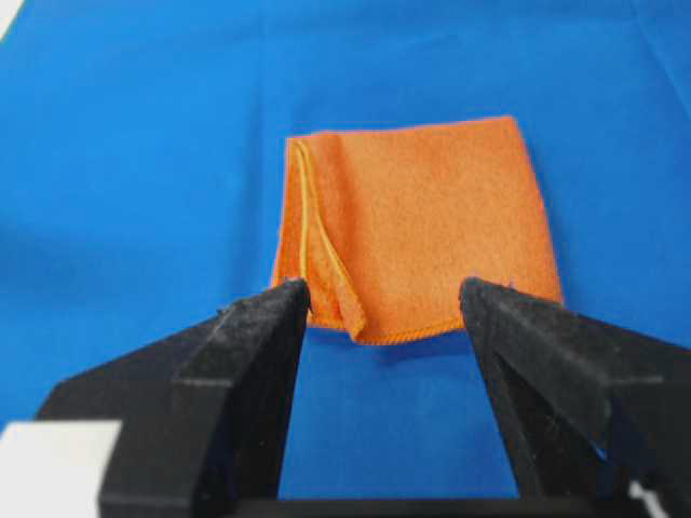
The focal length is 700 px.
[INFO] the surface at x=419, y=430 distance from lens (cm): 32.2
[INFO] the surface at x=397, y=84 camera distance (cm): 48.9
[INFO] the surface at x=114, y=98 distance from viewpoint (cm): 51.7
